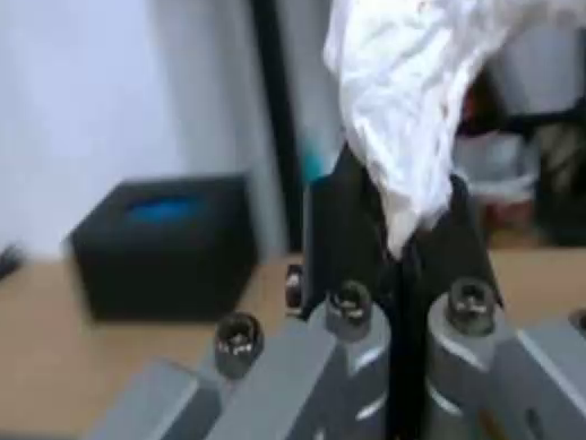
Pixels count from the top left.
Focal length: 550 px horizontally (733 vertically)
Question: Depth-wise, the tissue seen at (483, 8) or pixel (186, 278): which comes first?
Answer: tissue seen at (483, 8)

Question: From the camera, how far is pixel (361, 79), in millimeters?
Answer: 117

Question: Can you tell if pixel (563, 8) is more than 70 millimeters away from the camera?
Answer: Yes.

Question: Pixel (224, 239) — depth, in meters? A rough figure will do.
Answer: 0.64

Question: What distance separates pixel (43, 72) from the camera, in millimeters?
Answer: 762

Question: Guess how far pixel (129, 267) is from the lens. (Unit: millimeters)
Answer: 657

